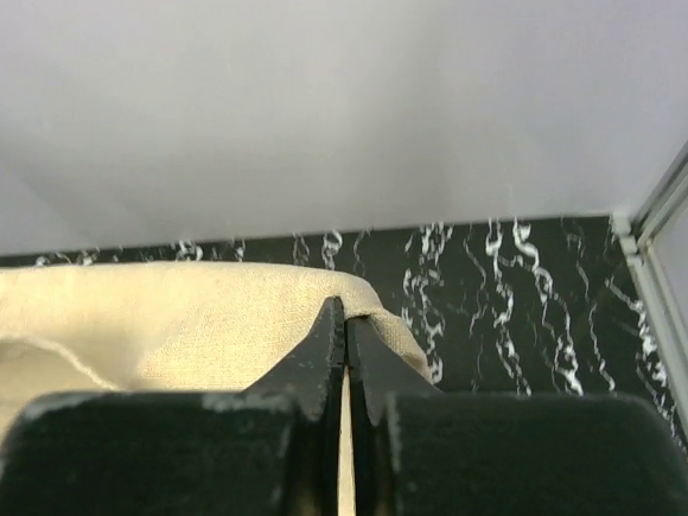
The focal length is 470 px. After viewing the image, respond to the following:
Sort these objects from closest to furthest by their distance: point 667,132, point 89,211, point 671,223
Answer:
point 667,132
point 671,223
point 89,211

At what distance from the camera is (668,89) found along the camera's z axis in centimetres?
43.4

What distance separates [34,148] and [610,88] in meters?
0.609

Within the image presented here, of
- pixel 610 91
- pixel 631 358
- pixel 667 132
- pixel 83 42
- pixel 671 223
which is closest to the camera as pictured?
pixel 83 42

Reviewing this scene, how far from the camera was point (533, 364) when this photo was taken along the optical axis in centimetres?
52.8

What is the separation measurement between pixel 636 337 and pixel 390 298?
28.8 cm

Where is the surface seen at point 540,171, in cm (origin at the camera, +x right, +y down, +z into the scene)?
(23.2, -10.2, 54.2)

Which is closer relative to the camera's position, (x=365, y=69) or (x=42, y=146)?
(x=365, y=69)

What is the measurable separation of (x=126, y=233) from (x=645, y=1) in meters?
0.660

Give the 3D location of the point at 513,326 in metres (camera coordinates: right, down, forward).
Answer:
(0.203, 0.082, 0.553)

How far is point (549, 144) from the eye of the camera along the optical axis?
504 mm

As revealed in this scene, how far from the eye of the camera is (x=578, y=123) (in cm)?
47.6

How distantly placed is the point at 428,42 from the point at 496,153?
0.171 m

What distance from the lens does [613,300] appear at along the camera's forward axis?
0.550m

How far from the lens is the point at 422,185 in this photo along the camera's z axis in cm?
57.0

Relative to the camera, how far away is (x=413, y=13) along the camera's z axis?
0.374 meters

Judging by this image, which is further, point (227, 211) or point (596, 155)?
point (227, 211)

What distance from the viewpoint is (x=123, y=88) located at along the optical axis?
0.443 m

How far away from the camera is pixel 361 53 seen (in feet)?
1.335

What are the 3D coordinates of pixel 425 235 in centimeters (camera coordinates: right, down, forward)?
(11.1, -3.1, 63.5)

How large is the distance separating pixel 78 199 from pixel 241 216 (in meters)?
0.209

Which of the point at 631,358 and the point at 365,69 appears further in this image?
the point at 631,358

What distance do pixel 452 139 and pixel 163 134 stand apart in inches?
12.27
